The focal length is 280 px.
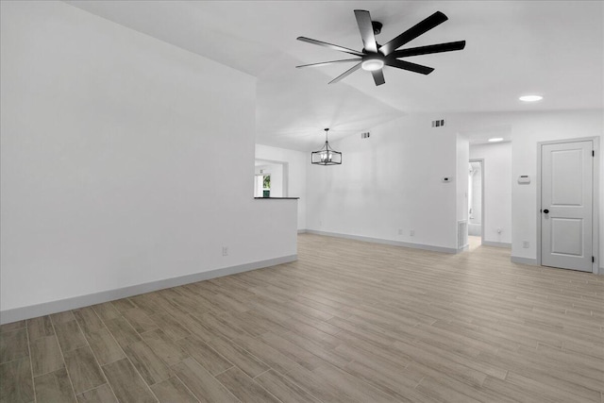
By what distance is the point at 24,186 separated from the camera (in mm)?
2611

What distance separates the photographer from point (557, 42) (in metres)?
2.72

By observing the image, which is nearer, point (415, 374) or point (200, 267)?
point (415, 374)

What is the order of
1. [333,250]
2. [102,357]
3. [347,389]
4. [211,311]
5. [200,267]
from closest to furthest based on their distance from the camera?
1. [347,389]
2. [102,357]
3. [211,311]
4. [200,267]
5. [333,250]

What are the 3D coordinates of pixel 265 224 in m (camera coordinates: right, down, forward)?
(-0.60, 0.37, 4.62)

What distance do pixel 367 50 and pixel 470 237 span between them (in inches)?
301

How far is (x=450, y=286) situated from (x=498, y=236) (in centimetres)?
430

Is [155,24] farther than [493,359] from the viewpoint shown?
Yes

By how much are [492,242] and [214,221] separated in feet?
22.1

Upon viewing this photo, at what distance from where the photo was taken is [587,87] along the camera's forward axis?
3611 mm

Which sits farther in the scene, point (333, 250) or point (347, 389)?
point (333, 250)

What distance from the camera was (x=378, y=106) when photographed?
20.4ft

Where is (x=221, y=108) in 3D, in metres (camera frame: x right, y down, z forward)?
(-1.16, -1.34, 4.05)

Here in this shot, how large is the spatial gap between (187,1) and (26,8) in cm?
145

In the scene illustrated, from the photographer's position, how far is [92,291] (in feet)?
9.71

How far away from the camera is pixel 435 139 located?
6348mm

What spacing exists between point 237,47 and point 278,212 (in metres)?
2.52

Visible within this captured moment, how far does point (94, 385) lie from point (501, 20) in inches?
166

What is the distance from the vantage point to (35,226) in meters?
2.66

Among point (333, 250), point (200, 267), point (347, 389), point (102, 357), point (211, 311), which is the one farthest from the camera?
point (333, 250)

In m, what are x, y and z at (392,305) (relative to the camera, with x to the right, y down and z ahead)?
(0.97, 1.12, 3.04)

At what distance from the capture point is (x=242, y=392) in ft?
5.39

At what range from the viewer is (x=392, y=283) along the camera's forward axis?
12.6 feet
